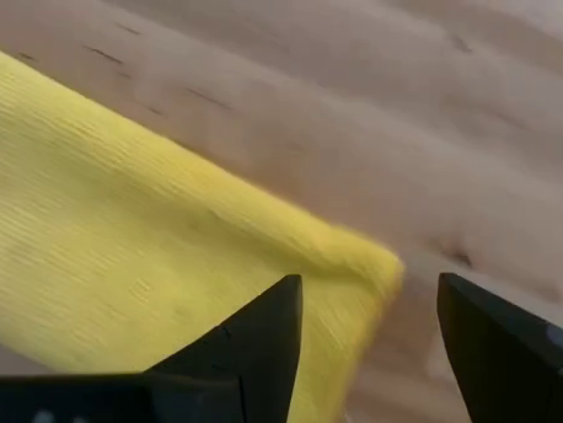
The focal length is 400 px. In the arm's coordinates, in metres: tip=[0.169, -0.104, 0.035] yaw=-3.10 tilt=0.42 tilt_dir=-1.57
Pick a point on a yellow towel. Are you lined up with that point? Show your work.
Yellow towel: pixel (110, 241)
Going straight down, the gripper lands at: (363, 279)
Offset right in the picture: about -0.098 m
Offset up in the picture: about 0.014 m
Picture right, in the arm's axes = (cos(yaw), sin(yaw)) = (cos(-3.10), sin(-3.10)) = (-0.999, -0.042)
Picture up, in the arm's axes = (-sin(yaw), cos(yaw)) = (0.042, -0.999)
Move = offset right * picture right + offset up * picture up = -0.098 * (-0.999, -0.042) + 0.014 * (0.042, -0.999) = (0.098, -0.010) m
Target = tip + move = (0.169, -0.104) + (0.098, -0.010) = (0.267, -0.114) m
Distance to move = sqrt(0.098^2 + (-0.010)^2) = 0.099 m
Lined up (within 0.02 m)? 0.099 >= 0.02, so no
